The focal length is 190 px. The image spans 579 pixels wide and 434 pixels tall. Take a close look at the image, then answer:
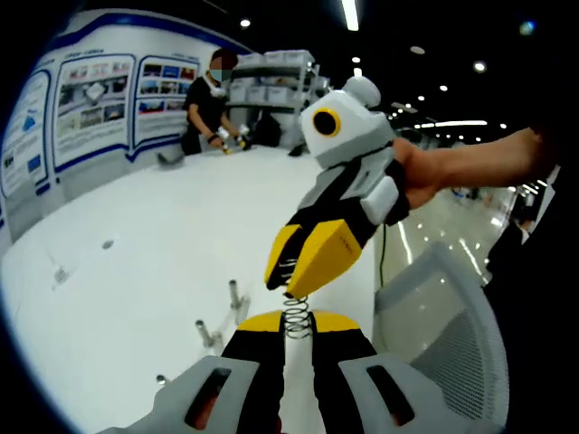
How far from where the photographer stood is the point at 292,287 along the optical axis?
96 millimetres

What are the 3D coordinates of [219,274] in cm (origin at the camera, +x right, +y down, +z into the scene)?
(-13.6, 9.9, 32.9)

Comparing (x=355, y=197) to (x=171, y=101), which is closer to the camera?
(x=355, y=197)

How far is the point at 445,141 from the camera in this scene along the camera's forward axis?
14.440 ft

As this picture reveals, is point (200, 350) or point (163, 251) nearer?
point (200, 350)

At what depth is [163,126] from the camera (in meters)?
1.741

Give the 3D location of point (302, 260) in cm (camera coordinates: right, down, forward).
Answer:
(0.6, 2.1, 10.2)

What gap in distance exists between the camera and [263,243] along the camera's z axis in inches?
17.11

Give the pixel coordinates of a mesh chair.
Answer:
[443,335]

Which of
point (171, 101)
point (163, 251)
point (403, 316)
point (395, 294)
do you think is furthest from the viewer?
point (171, 101)

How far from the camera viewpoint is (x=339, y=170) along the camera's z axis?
0.168 m

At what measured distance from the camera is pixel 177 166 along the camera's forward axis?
2.938 ft

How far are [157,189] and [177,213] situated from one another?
25.4 centimetres

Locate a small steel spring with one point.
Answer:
[296,315]

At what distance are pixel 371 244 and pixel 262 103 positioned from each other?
227.8cm

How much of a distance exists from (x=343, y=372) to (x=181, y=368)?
0.794ft

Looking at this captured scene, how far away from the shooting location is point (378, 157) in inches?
5.39

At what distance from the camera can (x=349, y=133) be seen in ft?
0.467

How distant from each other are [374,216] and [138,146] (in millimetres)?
2434
